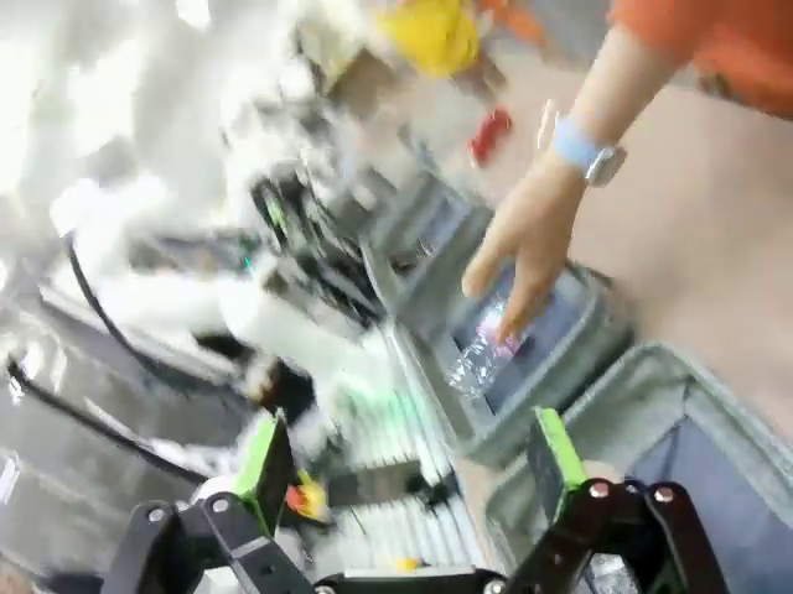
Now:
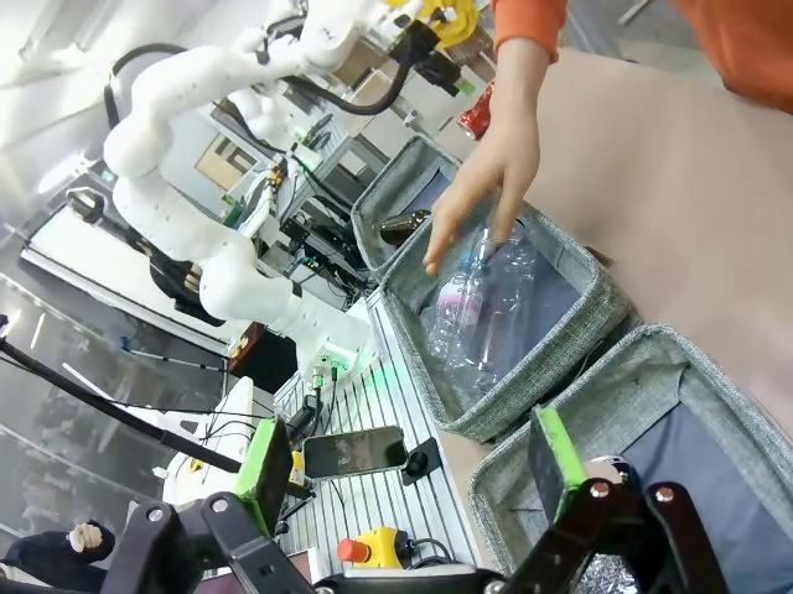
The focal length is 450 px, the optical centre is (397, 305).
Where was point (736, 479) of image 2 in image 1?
[746, 489]
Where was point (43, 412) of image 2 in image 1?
[67, 450]
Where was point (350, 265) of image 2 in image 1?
[365, 298]
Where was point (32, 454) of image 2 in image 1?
[58, 494]
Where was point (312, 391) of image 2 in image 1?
[333, 428]
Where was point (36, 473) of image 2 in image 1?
[61, 511]
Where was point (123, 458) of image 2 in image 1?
[147, 495]
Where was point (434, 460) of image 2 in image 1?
[454, 493]
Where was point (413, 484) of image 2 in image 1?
[434, 515]
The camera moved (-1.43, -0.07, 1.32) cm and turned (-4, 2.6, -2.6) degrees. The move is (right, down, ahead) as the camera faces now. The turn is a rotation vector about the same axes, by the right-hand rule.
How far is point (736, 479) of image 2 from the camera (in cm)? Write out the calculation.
In image 1: (746, 489)
Lens distortion: too large to triangulate
Estimated depth ≈ 25.7 cm
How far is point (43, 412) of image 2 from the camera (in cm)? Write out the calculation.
In image 1: (67, 450)
Lens distortion: too large to triangulate
Estimated depth ≈ 233.3 cm
